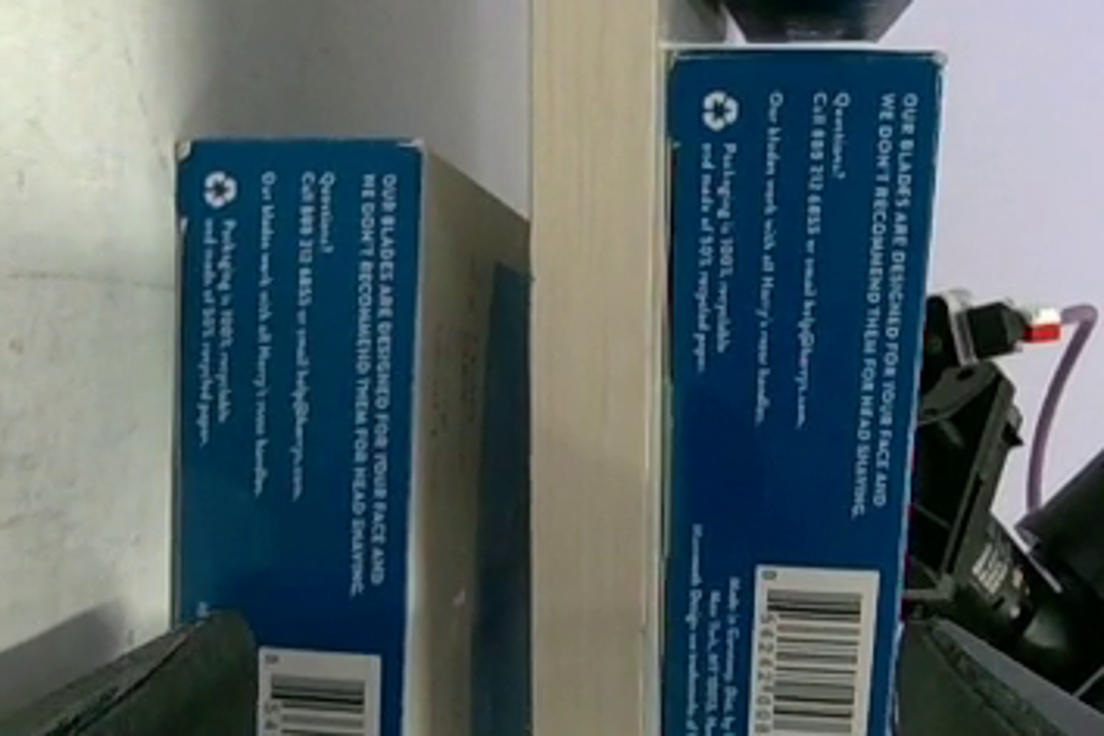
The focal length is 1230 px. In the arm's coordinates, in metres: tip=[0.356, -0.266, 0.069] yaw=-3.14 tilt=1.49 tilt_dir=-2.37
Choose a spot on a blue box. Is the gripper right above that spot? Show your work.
Blue box: pixel (350, 447)
Spot straight below the gripper: (576, 635)
Gap right in the picture ≈ 0.009 m (as if seen from straight overhead; perspective puts the point's pixel left of the landing spot)
Gap up in the picture ≈ 0.022 m
Picture right, in the arm's axes = (cos(yaw), sin(yaw)) = (cos(-3.14), sin(-3.14)) = (-1.000, -0.002)
Picture up, in the arm's axes = (-sin(yaw), cos(yaw)) = (0.002, -1.000)
Move = gap right * picture right + gap up * picture up = 0.009 * (-1.000, -0.002) + 0.022 * (0.002, -1.000) = (-0.009, -0.022) m
Goal = tip + move = (0.356, -0.266) + (-0.009, -0.022) = (0.347, -0.288) m
Length of the move = sqrt((-0.009)^2 + (-0.022)^2) = 0.024 m
Lined up (within 0.02 m)? 0.024 >= 0.02, so no
